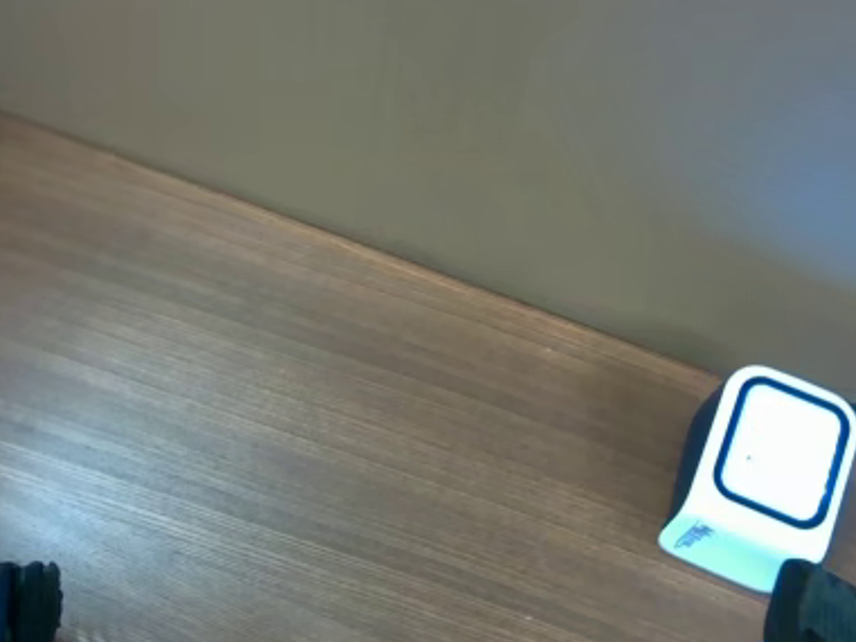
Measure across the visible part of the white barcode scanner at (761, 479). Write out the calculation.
Real size ≈ 13.9 cm
Edge pixels: (732, 579), (791, 378)
Size in pixels = √((791 - 732)² + (579 - 378)²) = 209 px
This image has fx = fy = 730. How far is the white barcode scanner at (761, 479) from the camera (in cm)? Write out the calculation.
Distance = focal length · real size / size in pixels = 730 · 13.9 / 209 = 48.6 cm
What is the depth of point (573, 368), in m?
0.570
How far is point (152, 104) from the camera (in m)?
0.580
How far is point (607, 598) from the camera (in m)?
0.479
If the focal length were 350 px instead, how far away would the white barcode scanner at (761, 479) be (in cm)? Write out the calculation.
Distance = focal length · real size / size in pixels = 350 · 13.9 / 209 = 23.3 cm
